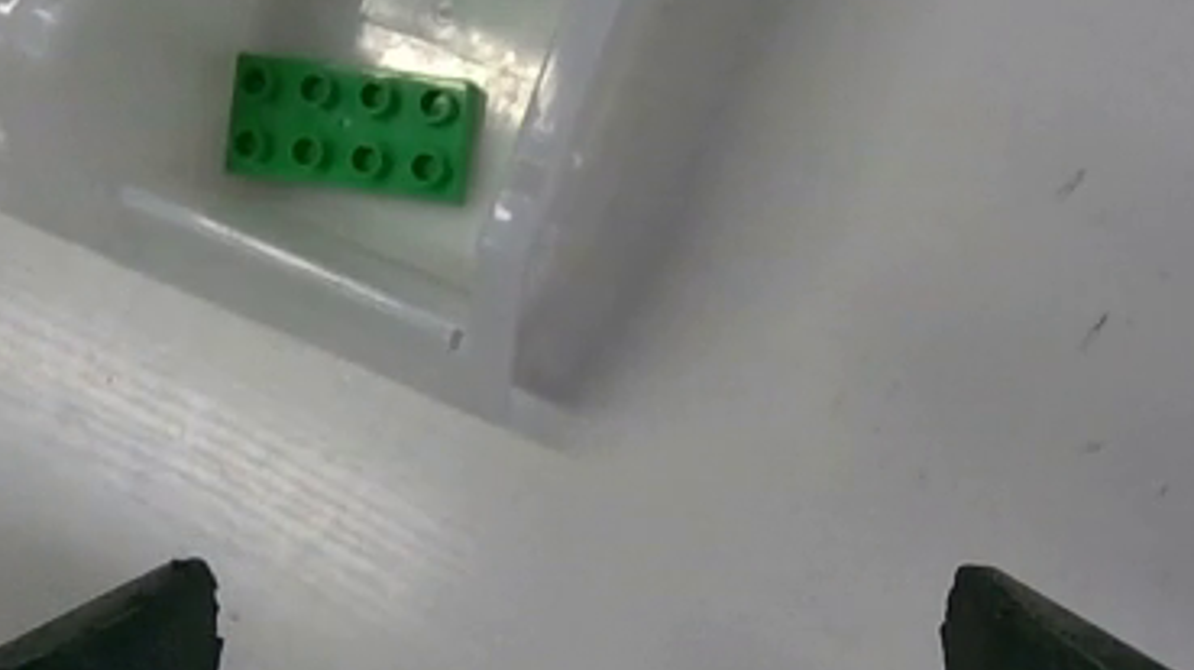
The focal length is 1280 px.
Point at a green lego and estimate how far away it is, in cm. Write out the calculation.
Position in the image: (312, 124)
Edges: (230, 111), (473, 147)
Apparent size = sqrt((473 - 230)**2 + (147 - 111)**2) = 246 px
Physical size ~ 6.6 cm
Depth = focal length * physical size / apparent size = 1280 * 6.6 / 246 = 34.3 cm
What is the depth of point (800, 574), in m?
0.33
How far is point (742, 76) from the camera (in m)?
0.32
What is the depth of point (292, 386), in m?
0.35
